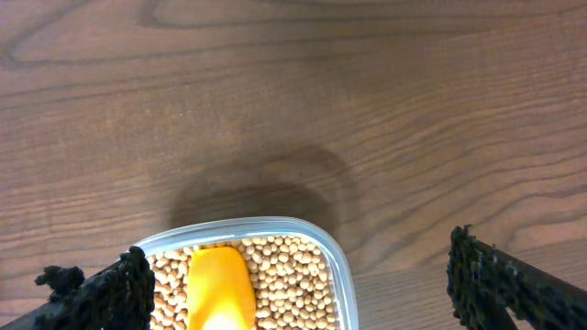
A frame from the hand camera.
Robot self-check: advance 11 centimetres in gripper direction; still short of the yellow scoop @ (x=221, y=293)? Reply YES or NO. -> NO
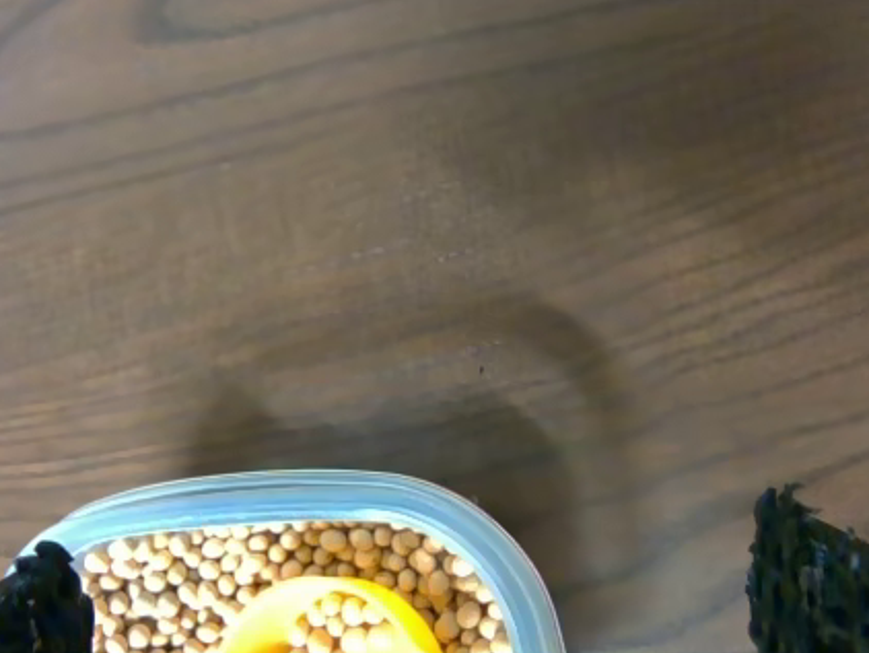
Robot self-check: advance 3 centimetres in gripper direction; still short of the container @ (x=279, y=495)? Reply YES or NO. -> YES
